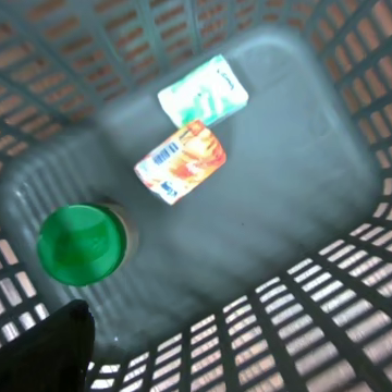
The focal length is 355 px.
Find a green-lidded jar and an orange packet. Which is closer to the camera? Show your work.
Green-lidded jar: pixel (82, 244), depth ≈ 27.6 cm
Orange packet: pixel (180, 161), depth ≈ 31.6 cm
Compare the depths: 27.6 < 31.6
Closer to the camera: green-lidded jar
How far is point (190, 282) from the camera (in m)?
0.364
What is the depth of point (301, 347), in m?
0.226
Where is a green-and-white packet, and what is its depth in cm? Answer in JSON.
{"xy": [202, 91], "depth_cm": 33.8}
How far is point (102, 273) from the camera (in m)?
0.277
